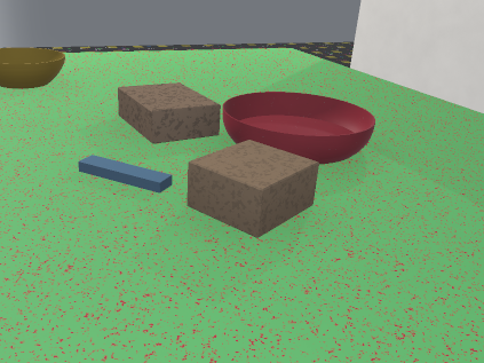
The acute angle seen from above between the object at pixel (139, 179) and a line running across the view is 24°.
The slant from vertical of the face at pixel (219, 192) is 0°.
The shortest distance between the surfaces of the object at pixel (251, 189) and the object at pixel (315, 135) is 3.7 centimeters.
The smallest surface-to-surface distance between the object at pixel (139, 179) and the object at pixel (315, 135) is 8.0 centimeters.
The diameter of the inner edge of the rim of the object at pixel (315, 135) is 12.8 centimeters.
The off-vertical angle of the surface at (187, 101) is 90°.
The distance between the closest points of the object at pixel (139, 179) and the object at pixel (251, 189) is 2.6 centimeters.
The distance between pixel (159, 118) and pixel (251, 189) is 16.0 centimeters.
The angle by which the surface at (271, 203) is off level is 90°.
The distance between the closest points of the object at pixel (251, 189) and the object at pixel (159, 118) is 9.3 centimeters.
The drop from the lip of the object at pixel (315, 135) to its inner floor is 2.1 centimeters.
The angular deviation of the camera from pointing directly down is 66°.
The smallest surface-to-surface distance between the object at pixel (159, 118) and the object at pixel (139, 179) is 6.0 centimeters.
